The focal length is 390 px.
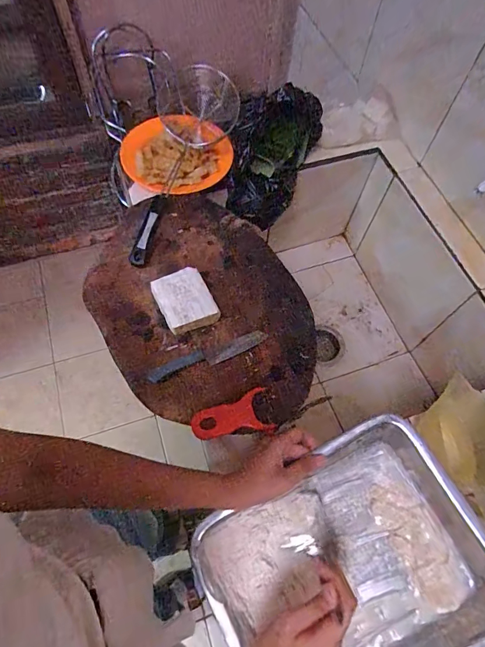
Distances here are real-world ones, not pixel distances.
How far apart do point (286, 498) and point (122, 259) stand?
17.44 inches

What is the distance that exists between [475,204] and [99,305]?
26.02 inches

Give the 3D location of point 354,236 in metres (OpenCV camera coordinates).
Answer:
(0.298, -0.231, 1.045)

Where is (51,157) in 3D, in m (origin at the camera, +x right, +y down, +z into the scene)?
(-0.624, -0.540, 1.283)

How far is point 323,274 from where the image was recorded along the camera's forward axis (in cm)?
102.9

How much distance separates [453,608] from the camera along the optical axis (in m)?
0.43

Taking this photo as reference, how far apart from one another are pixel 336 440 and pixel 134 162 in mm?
628

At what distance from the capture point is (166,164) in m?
0.75

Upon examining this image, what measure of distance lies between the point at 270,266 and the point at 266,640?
499 mm

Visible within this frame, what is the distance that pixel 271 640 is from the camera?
0.36m

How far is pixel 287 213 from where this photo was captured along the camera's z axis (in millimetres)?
935

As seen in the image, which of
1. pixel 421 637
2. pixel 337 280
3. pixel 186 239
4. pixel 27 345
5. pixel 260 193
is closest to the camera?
pixel 421 637

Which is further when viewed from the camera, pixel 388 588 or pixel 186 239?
pixel 186 239

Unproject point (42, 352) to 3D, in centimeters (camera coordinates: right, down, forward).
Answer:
(-72.6, 10.7, 143.4)

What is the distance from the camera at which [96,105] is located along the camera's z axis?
4.015ft

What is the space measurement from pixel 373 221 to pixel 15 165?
44.94 inches

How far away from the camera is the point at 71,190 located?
4.612ft

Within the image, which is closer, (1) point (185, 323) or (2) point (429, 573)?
(2) point (429, 573)

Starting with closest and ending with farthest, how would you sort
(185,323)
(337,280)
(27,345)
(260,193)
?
(185,323)
(260,193)
(337,280)
(27,345)

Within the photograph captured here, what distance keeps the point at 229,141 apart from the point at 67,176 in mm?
843

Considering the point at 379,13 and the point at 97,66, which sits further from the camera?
the point at 97,66

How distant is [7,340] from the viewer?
144.2 centimetres

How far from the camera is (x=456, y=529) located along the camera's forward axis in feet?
1.53
